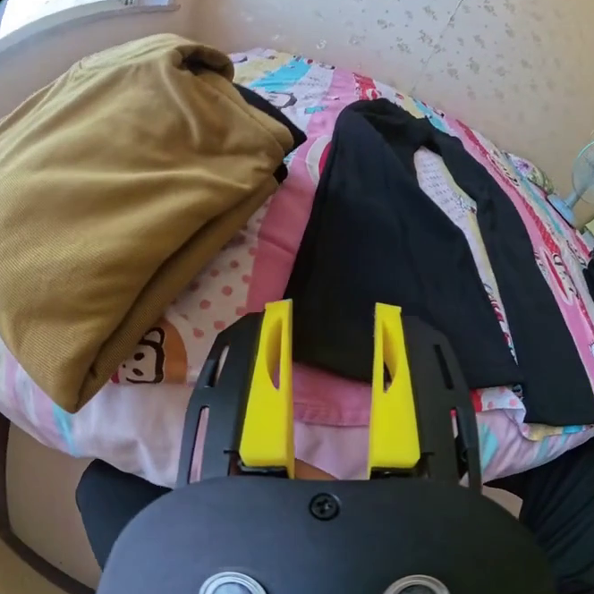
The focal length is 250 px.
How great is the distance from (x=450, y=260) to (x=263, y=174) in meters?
0.282

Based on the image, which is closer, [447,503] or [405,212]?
[447,503]

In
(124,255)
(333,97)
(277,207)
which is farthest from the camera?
(333,97)

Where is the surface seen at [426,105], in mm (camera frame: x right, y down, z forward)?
(736, -1203, 1166)

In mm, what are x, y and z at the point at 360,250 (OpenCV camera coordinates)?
(77, -57, 299)

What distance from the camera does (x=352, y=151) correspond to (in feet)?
1.396

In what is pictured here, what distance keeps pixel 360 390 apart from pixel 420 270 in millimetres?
180

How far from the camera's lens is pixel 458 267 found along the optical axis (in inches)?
12.40

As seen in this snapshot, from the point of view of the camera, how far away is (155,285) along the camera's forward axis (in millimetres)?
156

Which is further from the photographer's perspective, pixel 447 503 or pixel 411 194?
pixel 411 194

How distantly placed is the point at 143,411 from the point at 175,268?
11.0 centimetres

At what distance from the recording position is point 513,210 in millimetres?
505

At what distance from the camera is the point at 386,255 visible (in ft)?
0.996

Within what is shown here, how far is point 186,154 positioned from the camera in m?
0.169

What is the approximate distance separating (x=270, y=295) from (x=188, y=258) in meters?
0.089

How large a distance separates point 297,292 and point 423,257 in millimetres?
190

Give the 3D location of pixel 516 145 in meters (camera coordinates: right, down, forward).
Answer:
(1.510, -1.141, 1.175)

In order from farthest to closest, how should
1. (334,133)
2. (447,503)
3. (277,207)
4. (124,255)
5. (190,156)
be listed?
(334,133), (277,207), (190,156), (124,255), (447,503)

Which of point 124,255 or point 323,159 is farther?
point 323,159

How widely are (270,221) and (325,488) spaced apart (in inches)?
11.11

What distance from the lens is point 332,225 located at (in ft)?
1.025

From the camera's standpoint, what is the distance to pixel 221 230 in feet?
0.629

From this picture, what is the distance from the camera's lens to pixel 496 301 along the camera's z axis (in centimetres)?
31.4
